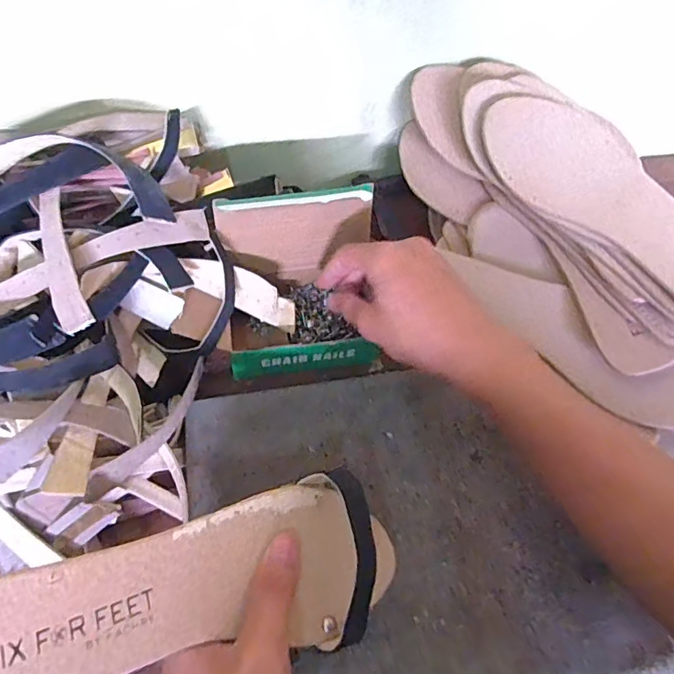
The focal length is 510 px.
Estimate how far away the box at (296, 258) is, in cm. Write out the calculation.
Edges: (292, 194), (312, 373)
Real size ≈ 13.6 cm
Apparent size = √((312 − 292)² + (373 − 194)²) = 180 px
Distance from the camera = focal length × real size / apparent size = 510 × 13.6 / 180 = 38.5 cm
